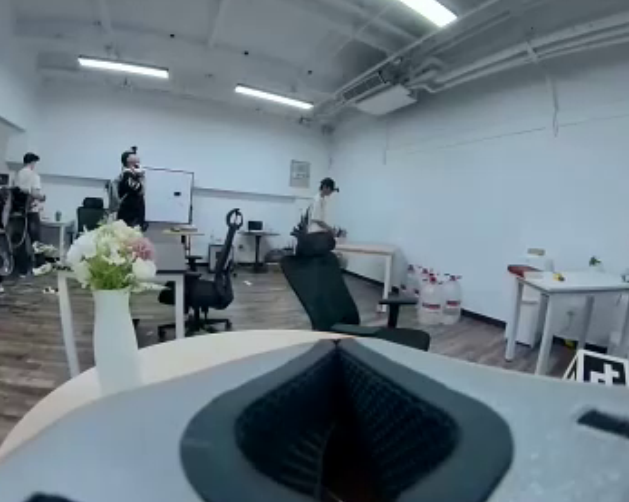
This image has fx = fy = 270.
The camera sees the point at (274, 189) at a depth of 527 cm.
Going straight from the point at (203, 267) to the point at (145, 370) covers 445 cm.
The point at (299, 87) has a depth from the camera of 408 cm.
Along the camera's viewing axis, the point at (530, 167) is 230 cm out.
